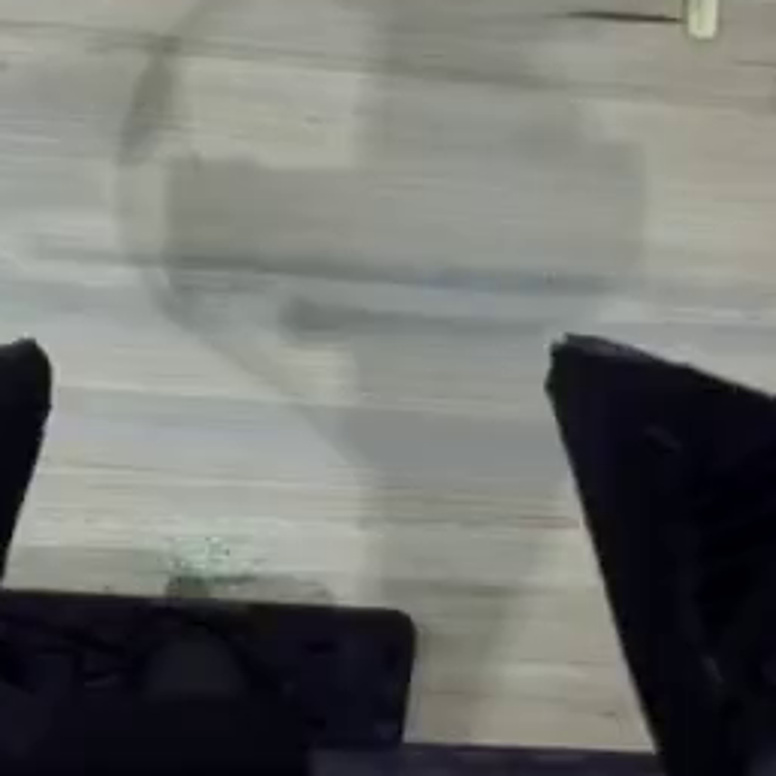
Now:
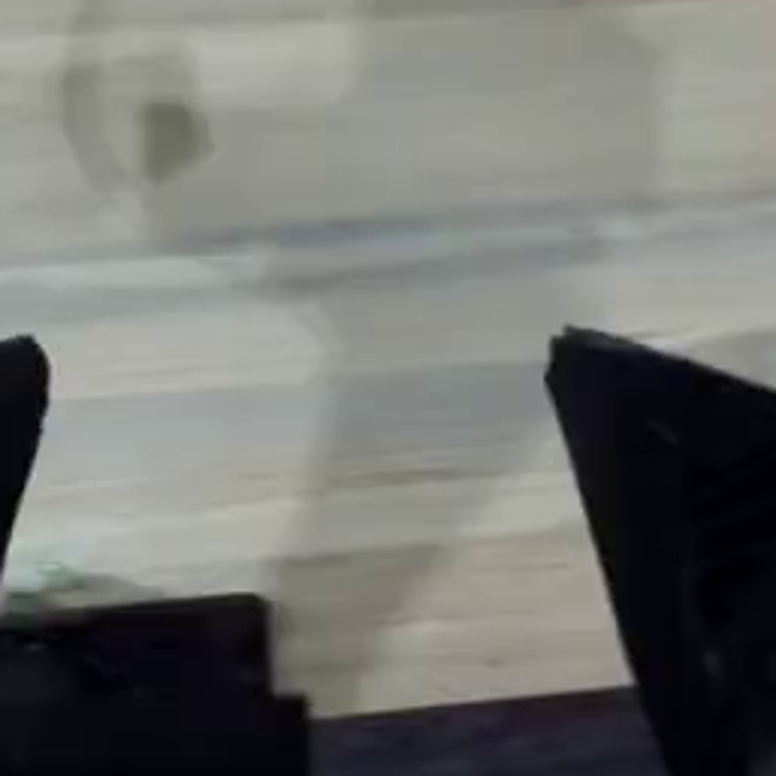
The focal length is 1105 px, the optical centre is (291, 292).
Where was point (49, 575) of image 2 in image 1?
[220, 564]
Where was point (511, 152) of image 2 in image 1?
[706, 236]
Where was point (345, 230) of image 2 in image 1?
[547, 284]
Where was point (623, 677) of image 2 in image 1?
hidden
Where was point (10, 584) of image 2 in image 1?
[178, 567]
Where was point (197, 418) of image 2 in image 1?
[380, 436]
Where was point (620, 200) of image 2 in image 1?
out of view
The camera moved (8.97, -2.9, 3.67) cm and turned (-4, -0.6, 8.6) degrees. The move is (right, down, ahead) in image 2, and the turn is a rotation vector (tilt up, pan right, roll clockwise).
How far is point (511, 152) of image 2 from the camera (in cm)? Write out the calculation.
Match in image 1: (706, 236)
Lens distortion: small
Corrected for the turn = (706, 236) rotated by (4, 0.6, -8.6) degrees = (704, 95)
Disparity in x = 704 - 511 = 193 px
Pixels from centre = 704 - 291 = 413 px
Depth = (focal length * move right - pixels from centre * move ahead) / disparity = (1105 * 8.97 - 413 * 3.67) / 193 = (9911.85 - 1515.71) / 193 = 8396.14 / 193 = 43.5 cm
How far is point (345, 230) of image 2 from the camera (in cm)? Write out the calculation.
Match in image 1: (547, 284)
Lens distortion: small
Corrected for the turn = (547, 284) rotated by (4, 0.6, -8.6) degrees = (550, 167)
Disparity in x = 550 - 345 = 205 px
Pixels from centre = 550 - 291 = 259 px
Depth = (focal length * move right - pixels from centre * move ahead) / disparity = (1105 * 8.97 - 259 * 3.67) / 205 = (9911.85 - 950.53) / 205 = 8961.32 / 205 = 43.7 cm
